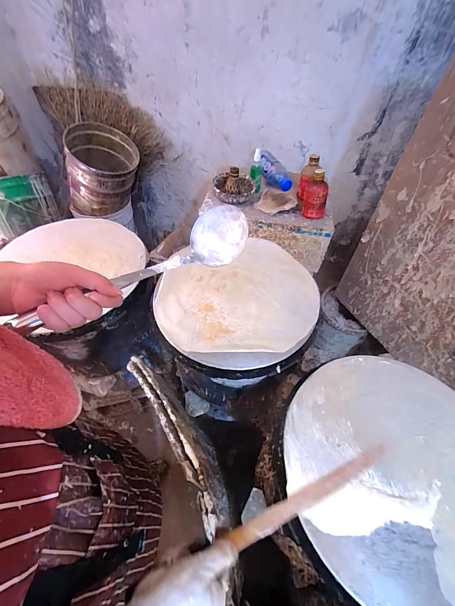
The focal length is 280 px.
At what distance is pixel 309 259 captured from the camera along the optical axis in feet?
3.122

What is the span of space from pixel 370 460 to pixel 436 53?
129.0 cm

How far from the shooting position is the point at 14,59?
1.289 meters

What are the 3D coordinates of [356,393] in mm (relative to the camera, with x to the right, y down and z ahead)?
(240, 168, 510)

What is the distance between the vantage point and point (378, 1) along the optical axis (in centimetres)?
85.0

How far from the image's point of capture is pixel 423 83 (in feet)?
3.269

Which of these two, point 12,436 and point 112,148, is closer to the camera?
point 12,436

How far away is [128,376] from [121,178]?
2.822ft

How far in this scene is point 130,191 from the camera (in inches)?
54.46

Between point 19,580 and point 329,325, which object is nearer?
point 19,580

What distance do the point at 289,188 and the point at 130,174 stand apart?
2.373 feet

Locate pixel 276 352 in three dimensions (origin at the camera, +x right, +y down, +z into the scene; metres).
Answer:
(0.099, 0.100, 0.553)

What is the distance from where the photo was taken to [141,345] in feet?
2.782

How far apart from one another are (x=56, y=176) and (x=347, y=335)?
1810 millimetres

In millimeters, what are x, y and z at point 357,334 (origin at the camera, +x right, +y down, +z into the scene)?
(573, 140, 1208)

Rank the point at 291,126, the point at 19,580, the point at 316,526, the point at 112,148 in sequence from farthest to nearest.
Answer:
the point at 112,148 → the point at 291,126 → the point at 316,526 → the point at 19,580

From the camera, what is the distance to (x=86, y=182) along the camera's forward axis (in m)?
1.213

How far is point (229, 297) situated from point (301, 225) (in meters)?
0.390

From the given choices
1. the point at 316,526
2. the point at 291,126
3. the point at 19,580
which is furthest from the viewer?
the point at 291,126

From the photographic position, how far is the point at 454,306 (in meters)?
0.823

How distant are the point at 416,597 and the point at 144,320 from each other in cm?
73.5

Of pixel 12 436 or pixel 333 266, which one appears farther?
pixel 333 266

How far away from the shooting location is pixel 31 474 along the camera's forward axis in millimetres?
240
